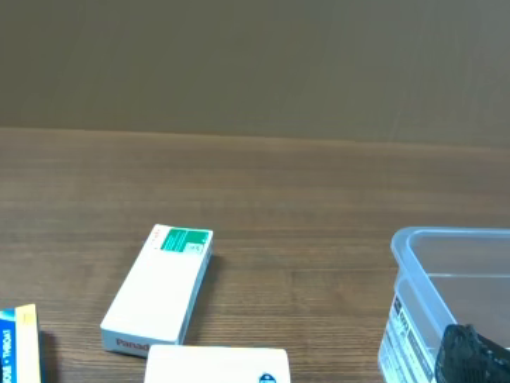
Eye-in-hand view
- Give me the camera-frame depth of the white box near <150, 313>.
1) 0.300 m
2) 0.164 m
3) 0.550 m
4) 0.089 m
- 1
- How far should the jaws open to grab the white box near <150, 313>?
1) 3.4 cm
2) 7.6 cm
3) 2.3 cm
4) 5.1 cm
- 4
